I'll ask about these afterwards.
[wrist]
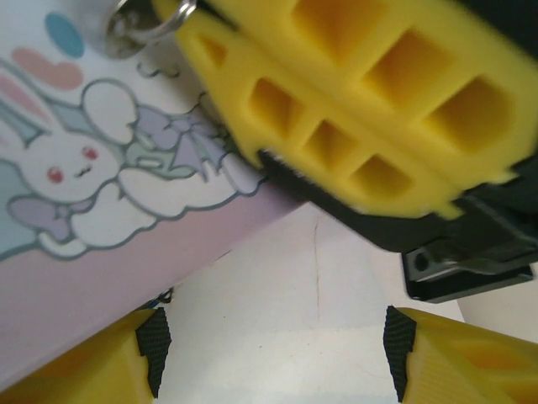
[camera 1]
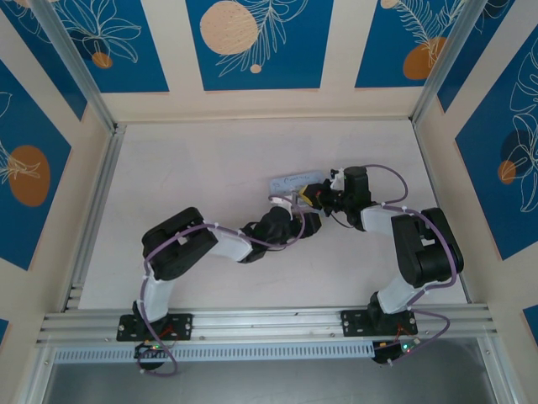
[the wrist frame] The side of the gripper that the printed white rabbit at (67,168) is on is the left.
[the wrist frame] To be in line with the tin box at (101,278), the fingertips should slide 2.4 centimetres left.
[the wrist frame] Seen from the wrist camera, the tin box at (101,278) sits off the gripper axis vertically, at 4.3 centimetres up.
